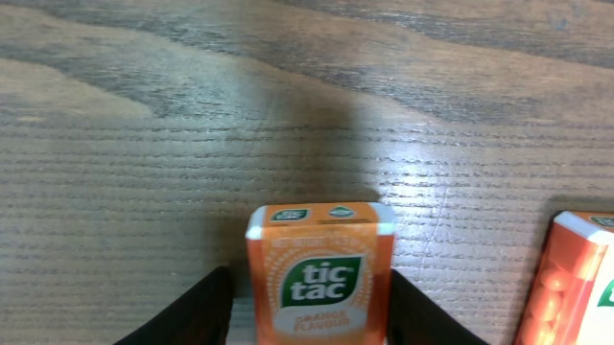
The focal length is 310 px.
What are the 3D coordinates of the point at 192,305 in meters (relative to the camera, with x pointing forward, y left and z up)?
(0.073, 0.026, -0.031)

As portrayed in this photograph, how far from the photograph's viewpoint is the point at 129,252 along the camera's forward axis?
0.094m

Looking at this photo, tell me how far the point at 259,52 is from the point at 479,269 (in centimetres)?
9.5

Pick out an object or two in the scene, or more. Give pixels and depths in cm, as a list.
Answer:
- orange mint box [321, 273]: 7.8 cm

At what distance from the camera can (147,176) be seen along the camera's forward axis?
88 mm

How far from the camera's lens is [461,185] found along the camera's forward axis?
0.303ft

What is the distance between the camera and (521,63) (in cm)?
8.3

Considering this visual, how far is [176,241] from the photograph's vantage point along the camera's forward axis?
0.307 feet

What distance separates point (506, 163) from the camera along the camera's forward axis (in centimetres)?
9.1

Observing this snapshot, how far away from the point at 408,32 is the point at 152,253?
96mm

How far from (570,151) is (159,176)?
0.120 metres

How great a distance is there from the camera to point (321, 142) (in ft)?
0.287

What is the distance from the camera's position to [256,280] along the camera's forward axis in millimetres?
79

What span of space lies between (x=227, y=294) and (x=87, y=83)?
7.0 cm

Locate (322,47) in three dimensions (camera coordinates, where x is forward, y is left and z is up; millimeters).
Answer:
(80, -6, 33)
